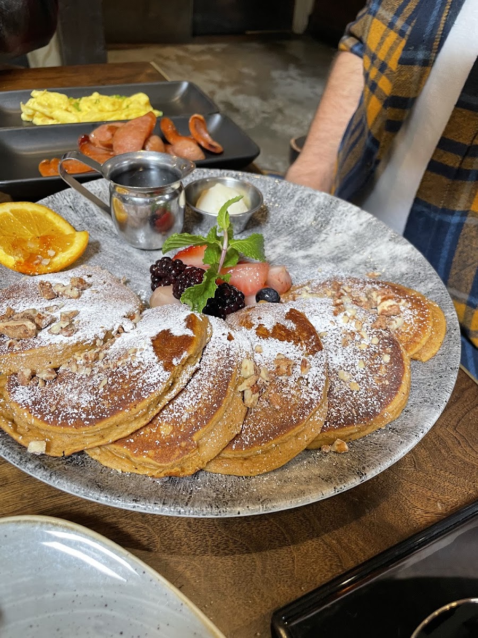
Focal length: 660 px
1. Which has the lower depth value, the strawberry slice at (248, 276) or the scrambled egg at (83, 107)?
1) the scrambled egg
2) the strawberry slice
2)
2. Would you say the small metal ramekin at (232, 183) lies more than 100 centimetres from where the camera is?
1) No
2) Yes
1)
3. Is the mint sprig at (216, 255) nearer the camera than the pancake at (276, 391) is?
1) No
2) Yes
1)
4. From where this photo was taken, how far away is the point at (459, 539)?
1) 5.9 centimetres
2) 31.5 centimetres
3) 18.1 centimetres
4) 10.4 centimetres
2)
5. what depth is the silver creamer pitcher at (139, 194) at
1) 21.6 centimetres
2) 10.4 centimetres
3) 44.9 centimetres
3)
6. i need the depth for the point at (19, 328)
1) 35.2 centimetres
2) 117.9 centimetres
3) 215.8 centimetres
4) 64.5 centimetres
1)
